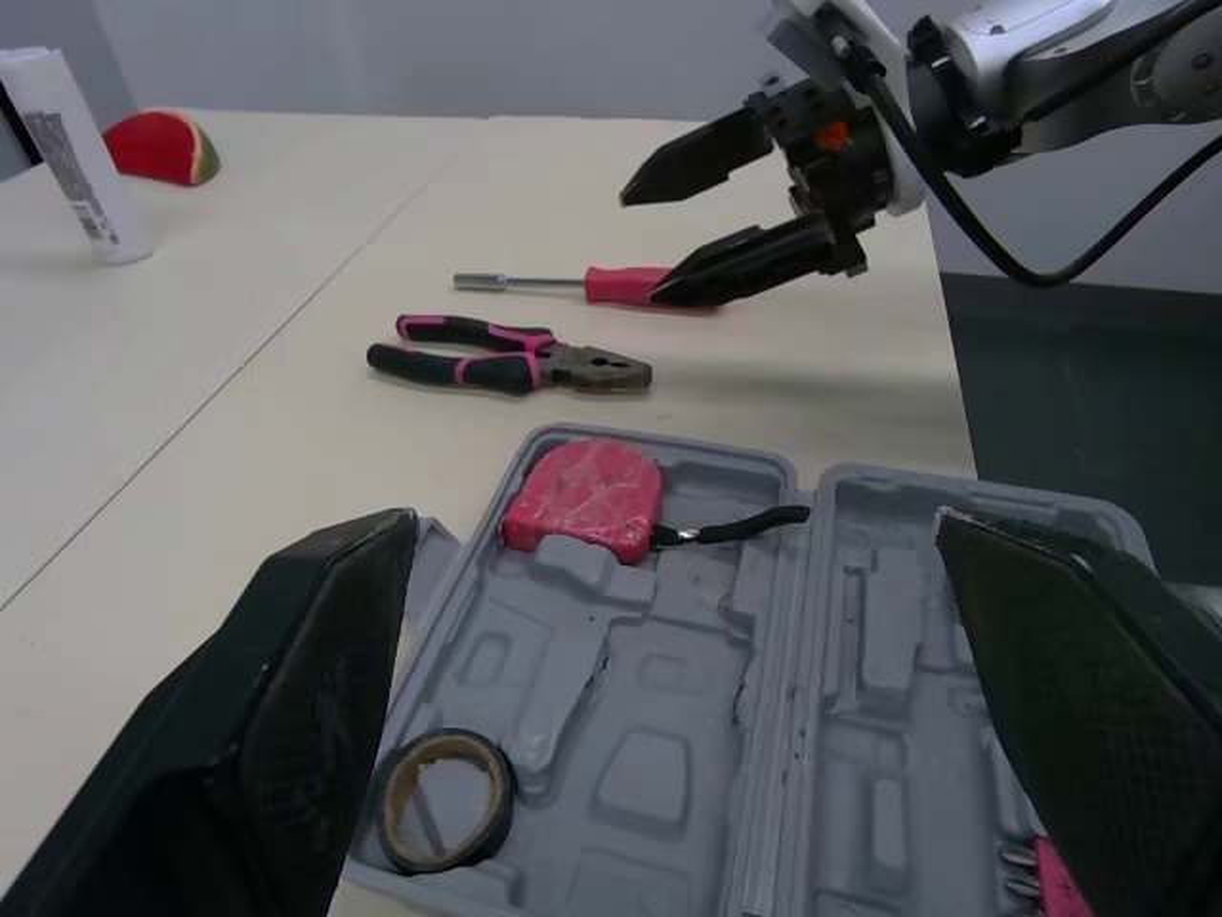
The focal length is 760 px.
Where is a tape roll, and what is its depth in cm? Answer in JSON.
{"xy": [396, 782], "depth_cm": 22.8}
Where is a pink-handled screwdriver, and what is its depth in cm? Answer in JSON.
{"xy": [604, 285], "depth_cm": 45.4}
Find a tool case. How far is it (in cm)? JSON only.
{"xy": [739, 726], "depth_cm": 23.5}
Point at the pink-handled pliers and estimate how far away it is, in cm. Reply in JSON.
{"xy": [531, 362], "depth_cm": 39.3}
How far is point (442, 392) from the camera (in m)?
0.41
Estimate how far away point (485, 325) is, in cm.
42.4
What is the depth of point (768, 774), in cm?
21.9
